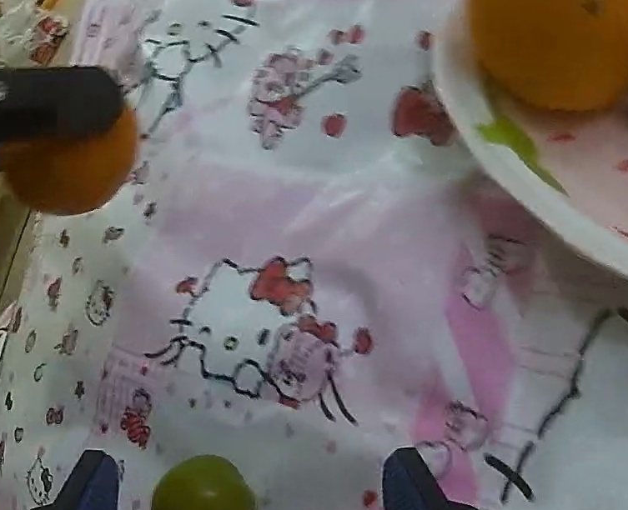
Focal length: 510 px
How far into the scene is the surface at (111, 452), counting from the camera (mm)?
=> 178 mm
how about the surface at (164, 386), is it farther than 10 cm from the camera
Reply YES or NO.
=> YES
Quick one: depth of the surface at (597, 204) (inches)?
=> 5.6 in
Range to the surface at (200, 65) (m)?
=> 0.237 m
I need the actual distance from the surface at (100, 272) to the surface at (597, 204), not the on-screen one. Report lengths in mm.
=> 194 mm
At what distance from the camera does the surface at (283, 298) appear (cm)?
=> 18.1 cm
